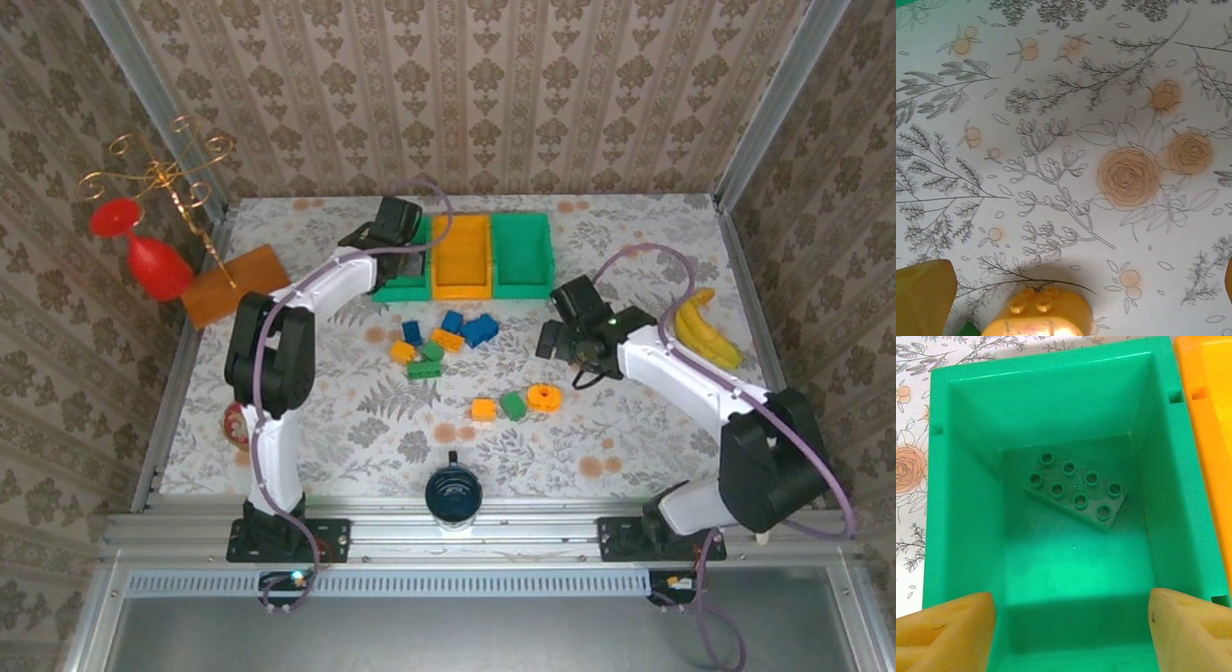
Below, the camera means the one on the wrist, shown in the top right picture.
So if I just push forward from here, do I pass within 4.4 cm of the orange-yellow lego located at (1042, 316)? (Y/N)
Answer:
N
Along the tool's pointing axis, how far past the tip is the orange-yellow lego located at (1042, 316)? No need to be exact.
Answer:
3 cm
